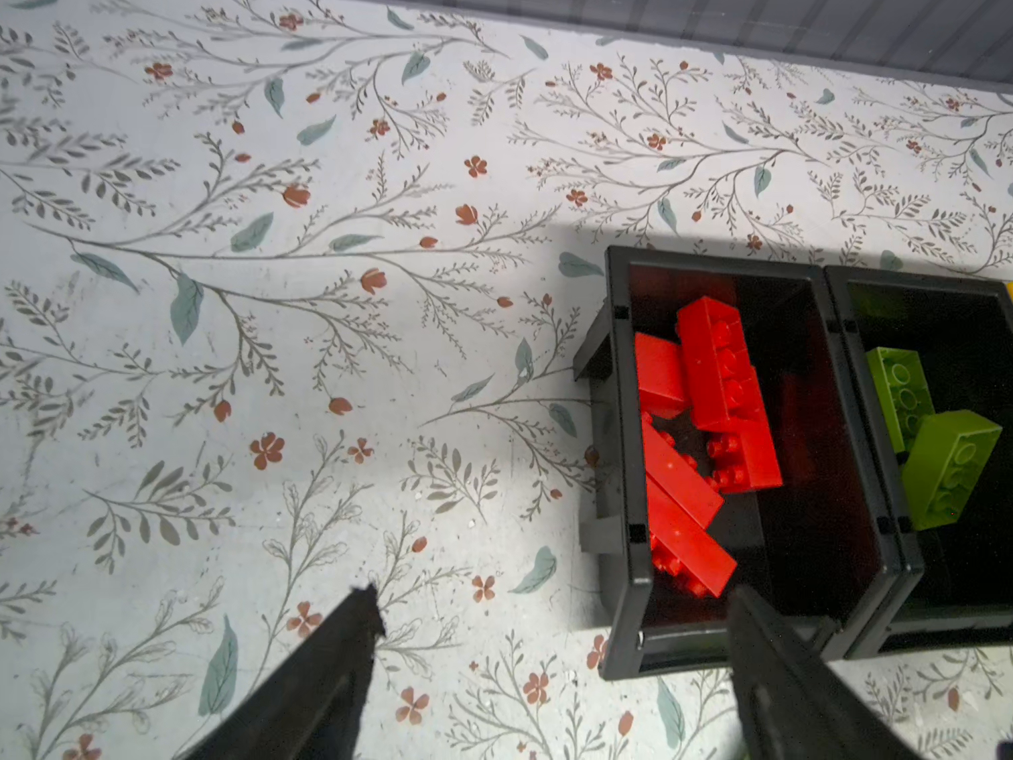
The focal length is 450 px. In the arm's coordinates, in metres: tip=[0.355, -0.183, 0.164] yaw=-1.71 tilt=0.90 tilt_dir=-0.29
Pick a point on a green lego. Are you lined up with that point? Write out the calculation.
Green lego: at (958, 437)
Spot straight below the gripper: (494, 588)
Error right in the picture ≈ 0.240 m
Error up in the picture ≈ 0.067 m
Picture right, in the arm's axes = (cos(yaw), sin(yaw)) = (cos(-1.71), sin(-1.71)) = (-0.139, -0.990)
Picture up, in the arm's axes = (-sin(yaw), cos(yaw)) = (0.990, -0.139)
Move = error right × picture right + error up × picture up = 0.240 × (-0.139, -0.990) + 0.067 × (0.990, -0.139) = (0.033, -0.247) m
Goal = tip + move = (0.355, -0.183) + (0.033, -0.247) = (0.388, -0.430) m
Length of the move = √(0.033² + (-0.247)²) = 0.249 m
Lined up (within 0.02 m)? 0.249 ≥ 0.02, so no
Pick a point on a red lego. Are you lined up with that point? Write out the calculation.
Red lego: at (663, 395)
Spot straight below the gripper: (494, 588)
Error right in the picture ≈ 0.086 m
Error up in the picture ≈ 0.089 m
Picture right, in the arm's axes = (cos(yaw), sin(yaw)) = (cos(-1.71), sin(-1.71)) = (-0.139, -0.990)
Picture up, in the arm's axes = (-sin(yaw), cos(yaw)) = (0.990, -0.139)
Move = error right × picture right + error up × picture up = 0.086 × (-0.139, -0.990) + 0.089 × (0.990, -0.139) = (0.076, -0.098) m
Goal = tip + move = (0.355, -0.183) + (0.076, -0.098) = (0.431, -0.281) m
Length of the move = √(0.076² + (-0.098)²) = 0.124 m
Lined up (within 0.02 m)? 0.124 ≥ 0.02, so no
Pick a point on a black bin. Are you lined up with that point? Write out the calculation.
Black bin: at (811, 540)
Spot straight below the gripper: (494, 588)
Error right in the picture ≈ 0.156 m
Error up in the picture ≈ 0.020 m
Picture right, in the arm's axes = (cos(yaw), sin(yaw)) = (cos(-1.71), sin(-1.71)) = (-0.139, -0.990)
Picture up, in the arm's axes = (-sin(yaw), cos(yaw)) = (0.990, -0.139)
Move = error right × picture right + error up × picture up = 0.156 × (-0.139, -0.990) + 0.020 × (0.990, -0.139) = (-0.002, -0.157) m
Goal = tip + move = (0.355, -0.183) + (-0.002, -0.157) = (0.353, -0.340) m
Length of the move = √((-0.002)² + (-0.157)²) = 0.157 m
Lined up (within 0.02 m)? 0.157 ≥ 0.02, so no
